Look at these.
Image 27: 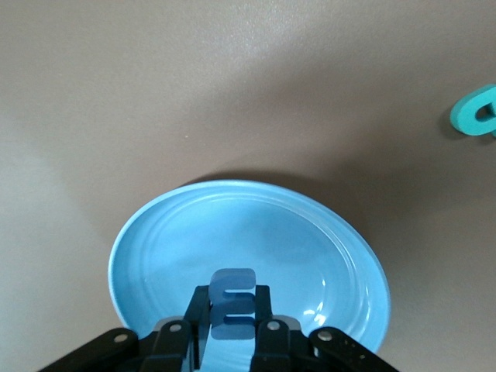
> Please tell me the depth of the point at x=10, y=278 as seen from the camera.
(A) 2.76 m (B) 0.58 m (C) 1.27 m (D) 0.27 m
(D) 0.27 m
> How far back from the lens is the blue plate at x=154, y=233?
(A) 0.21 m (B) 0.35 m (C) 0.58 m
(A) 0.21 m
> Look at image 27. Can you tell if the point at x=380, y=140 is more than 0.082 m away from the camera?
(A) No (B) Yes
(B) Yes
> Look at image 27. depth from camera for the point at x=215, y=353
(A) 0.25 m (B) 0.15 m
(A) 0.25 m
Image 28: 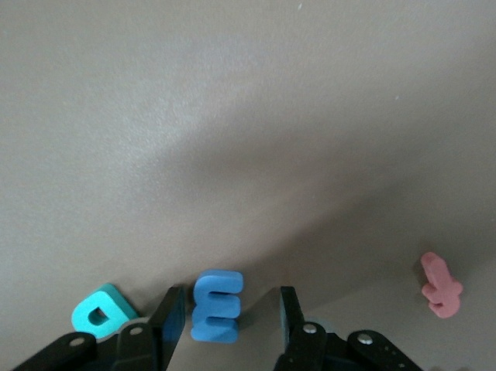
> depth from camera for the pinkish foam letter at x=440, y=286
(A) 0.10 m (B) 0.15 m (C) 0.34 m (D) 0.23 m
(B) 0.15 m
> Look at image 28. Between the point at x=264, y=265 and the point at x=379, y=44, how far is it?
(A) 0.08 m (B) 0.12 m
(B) 0.12 m
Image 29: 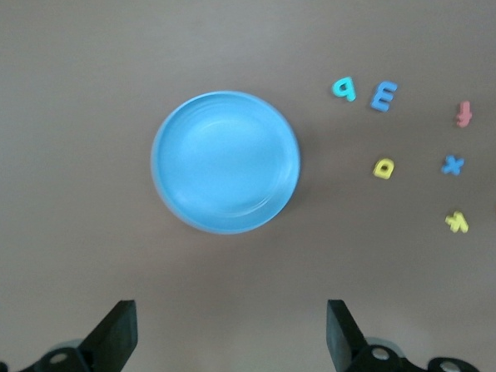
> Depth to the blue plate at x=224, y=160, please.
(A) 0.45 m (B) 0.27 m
(A) 0.45 m
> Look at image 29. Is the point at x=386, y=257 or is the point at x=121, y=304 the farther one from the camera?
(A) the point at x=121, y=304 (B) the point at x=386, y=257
(B) the point at x=386, y=257
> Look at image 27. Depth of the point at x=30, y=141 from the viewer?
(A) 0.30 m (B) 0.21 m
(B) 0.21 m
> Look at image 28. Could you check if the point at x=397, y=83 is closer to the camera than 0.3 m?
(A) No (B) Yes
(B) Yes
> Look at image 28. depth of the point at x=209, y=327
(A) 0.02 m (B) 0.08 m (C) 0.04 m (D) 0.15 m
(D) 0.15 m
